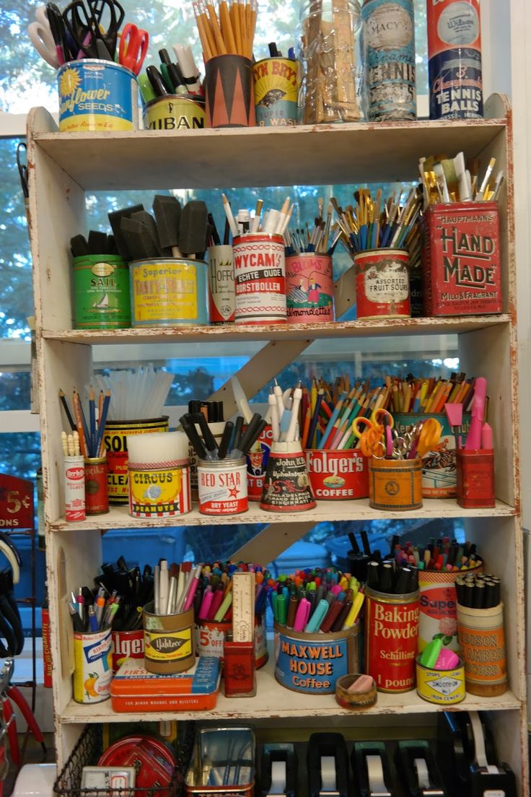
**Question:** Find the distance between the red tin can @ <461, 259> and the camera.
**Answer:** 46.1 inches

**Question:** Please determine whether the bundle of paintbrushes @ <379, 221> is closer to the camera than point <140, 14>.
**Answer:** Yep

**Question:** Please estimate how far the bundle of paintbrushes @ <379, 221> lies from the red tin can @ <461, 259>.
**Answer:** 5.2 inches

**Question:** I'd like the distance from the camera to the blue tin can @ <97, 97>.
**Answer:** 46.2 inches

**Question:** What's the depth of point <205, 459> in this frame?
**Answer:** 46.9 inches

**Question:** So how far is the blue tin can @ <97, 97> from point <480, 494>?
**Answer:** 29.2 inches

